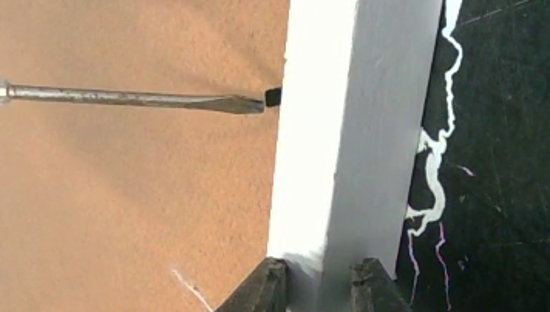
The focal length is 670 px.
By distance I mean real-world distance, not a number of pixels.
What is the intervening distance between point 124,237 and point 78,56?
0.07m

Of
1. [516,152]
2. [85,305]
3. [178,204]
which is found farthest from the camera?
[85,305]

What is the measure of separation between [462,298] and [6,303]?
29.6 cm

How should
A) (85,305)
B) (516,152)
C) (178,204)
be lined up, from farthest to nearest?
(85,305)
(178,204)
(516,152)

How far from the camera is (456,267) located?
14.2 cm

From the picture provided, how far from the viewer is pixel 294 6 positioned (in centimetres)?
13.3

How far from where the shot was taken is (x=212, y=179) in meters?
0.19

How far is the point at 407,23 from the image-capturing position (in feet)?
0.43

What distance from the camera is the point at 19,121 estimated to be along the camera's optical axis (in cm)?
30.5

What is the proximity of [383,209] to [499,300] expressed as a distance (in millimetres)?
31

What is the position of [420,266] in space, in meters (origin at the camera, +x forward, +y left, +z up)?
(0.150, -0.034, -0.025)

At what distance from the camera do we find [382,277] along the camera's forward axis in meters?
0.12

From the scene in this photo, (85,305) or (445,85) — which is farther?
(85,305)

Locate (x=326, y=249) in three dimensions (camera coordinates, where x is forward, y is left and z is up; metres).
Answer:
(0.139, -0.011, -0.019)

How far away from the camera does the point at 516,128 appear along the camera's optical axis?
125mm

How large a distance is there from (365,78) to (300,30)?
0.02 meters

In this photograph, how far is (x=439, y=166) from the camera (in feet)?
0.47

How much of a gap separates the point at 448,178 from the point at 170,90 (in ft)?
0.30

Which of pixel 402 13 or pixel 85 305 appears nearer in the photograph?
pixel 402 13

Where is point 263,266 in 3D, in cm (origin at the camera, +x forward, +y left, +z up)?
(13.7, 0.2, -2.3)

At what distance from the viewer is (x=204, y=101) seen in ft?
0.58

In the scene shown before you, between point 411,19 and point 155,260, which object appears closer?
point 411,19

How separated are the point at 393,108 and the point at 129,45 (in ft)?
0.35
